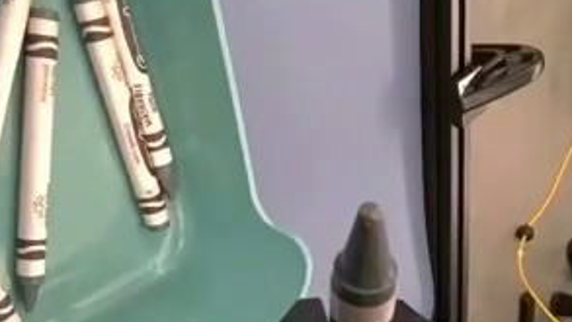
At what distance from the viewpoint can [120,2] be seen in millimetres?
203

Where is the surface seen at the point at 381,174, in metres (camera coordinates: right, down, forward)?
(0.049, 0.007, 0.328)

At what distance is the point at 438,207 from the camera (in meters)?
0.359

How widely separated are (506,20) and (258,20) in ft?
6.450

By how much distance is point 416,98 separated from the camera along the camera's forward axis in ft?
1.121

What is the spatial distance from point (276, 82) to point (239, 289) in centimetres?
9.4

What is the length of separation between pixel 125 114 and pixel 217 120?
0.097 feet

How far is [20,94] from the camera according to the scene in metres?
0.192

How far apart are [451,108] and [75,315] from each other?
21.7 centimetres

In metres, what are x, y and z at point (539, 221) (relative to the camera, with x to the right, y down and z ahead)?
(0.986, 0.236, 2.457)

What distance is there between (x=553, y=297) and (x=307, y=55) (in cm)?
270.5

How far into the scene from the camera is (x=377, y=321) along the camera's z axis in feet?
0.279

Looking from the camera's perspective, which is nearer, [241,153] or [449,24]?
[241,153]

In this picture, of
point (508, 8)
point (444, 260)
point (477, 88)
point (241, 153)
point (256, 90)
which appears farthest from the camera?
point (508, 8)

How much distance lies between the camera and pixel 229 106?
0.683 feet

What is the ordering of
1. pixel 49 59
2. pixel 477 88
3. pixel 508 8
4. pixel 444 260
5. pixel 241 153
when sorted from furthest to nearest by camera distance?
pixel 508 8 > pixel 444 260 > pixel 477 88 > pixel 241 153 > pixel 49 59

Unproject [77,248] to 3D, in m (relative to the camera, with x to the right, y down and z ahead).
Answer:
(-0.069, 0.029, 0.211)

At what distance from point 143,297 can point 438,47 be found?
7.87 inches

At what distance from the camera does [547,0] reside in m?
2.228

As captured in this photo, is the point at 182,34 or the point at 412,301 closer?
the point at 182,34

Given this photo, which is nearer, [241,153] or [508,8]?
[241,153]

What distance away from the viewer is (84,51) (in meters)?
0.205

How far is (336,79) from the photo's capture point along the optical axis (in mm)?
297
